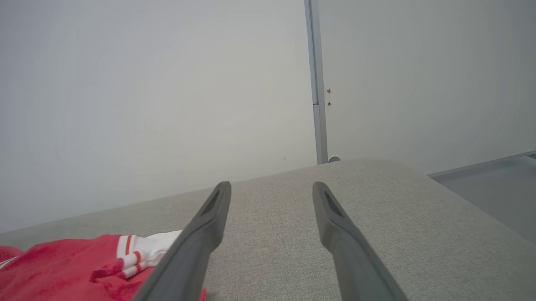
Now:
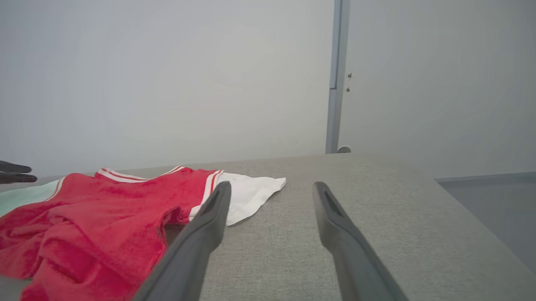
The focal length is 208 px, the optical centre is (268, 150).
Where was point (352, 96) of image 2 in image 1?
[334, 109]
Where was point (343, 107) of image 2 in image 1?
[327, 120]
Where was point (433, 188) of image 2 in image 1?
[425, 181]
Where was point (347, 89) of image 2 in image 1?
[328, 103]
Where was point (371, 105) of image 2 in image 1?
[352, 116]
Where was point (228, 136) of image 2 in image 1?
[221, 160]
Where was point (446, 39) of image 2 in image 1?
[409, 50]
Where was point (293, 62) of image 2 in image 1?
[276, 84]
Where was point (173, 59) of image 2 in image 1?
[161, 91]
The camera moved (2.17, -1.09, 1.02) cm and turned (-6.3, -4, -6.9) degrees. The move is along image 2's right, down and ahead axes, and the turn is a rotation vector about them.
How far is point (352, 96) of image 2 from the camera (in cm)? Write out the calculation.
Same point in image 1: (334, 109)
Lens distortion: small
Without the rotation = (334, 109) rotated by (6.3, 4, 6.9) degrees = (359, 93)
Disparity in x = 359 − 352 = 7 px, too small to triangulate
Estimated depth ≈ 54.5 cm
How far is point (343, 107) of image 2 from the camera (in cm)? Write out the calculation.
Same point in image 1: (327, 120)
Lens distortion: small
Without the rotation = (327, 120) rotated by (6.3, 4, 6.9) degrees = (349, 104)
Disparity in x = 349 − 343 = 6 px, too small to triangulate
Estimated depth ≈ 55.9 cm
